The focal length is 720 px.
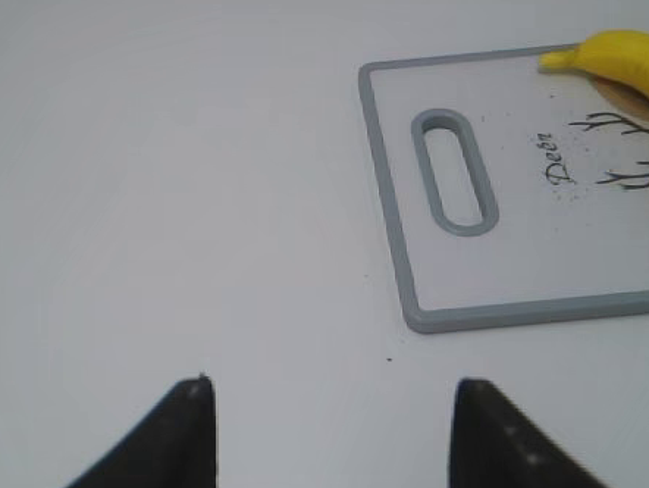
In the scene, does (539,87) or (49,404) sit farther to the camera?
(539,87)

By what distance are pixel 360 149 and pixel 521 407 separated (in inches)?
7.90

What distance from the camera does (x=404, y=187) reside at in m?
0.447

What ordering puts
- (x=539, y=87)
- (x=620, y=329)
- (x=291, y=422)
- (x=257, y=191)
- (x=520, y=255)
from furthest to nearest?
(x=539, y=87), (x=257, y=191), (x=520, y=255), (x=620, y=329), (x=291, y=422)

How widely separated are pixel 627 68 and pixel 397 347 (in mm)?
253

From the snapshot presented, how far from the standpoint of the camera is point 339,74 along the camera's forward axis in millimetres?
527

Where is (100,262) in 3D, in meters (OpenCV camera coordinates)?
(-0.132, 0.011, 0.426)

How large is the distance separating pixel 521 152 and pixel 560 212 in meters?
0.053

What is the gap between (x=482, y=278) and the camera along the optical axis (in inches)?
15.82

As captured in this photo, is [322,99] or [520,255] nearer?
[520,255]

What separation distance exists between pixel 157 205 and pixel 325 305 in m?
0.131

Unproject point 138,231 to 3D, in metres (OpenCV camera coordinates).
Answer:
(-0.114, -0.008, 0.441)

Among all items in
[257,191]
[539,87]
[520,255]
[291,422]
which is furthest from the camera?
[539,87]

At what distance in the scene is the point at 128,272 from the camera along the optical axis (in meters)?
0.421

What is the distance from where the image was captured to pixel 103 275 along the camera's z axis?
0.420 m

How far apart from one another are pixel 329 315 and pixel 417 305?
0.159ft

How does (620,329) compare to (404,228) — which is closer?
(620,329)

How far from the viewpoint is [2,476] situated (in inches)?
13.62

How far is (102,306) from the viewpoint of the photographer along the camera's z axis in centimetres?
40.6

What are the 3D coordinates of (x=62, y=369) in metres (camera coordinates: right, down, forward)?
(-0.138, 0.066, 0.382)

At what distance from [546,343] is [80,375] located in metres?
0.246

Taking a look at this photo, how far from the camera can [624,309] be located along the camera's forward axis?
390 millimetres

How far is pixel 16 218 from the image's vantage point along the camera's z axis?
0.450 m
